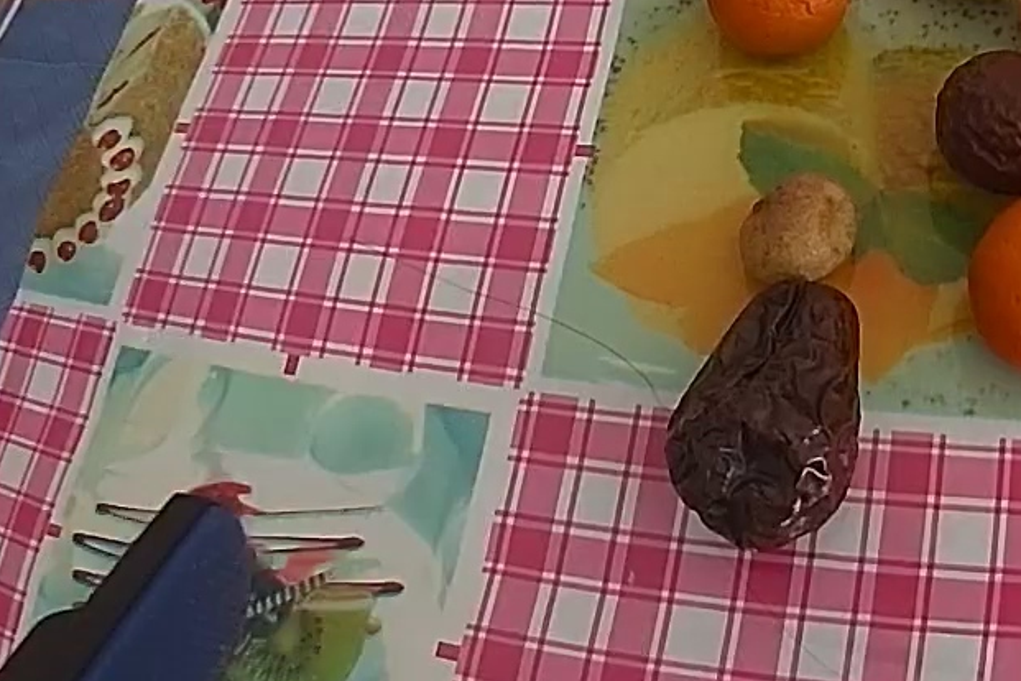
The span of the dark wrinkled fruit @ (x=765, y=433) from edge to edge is 3 centimeters.
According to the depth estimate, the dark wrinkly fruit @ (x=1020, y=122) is 20 centimeters from the camera.
